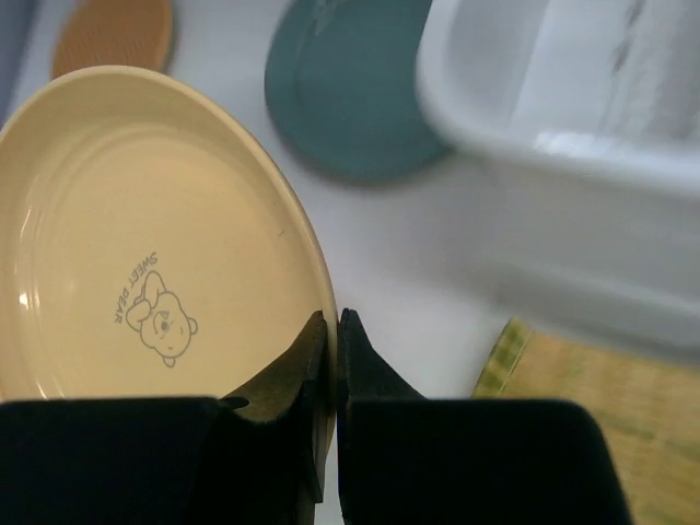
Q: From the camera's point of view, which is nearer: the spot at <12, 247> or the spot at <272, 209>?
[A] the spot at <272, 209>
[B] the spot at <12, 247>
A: [A]
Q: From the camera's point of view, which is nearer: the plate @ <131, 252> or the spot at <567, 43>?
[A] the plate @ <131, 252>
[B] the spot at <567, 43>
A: [A]
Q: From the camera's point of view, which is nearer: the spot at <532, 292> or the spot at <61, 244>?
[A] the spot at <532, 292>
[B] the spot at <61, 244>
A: [B]
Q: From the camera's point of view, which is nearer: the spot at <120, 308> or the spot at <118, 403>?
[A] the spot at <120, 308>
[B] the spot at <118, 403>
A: [B]
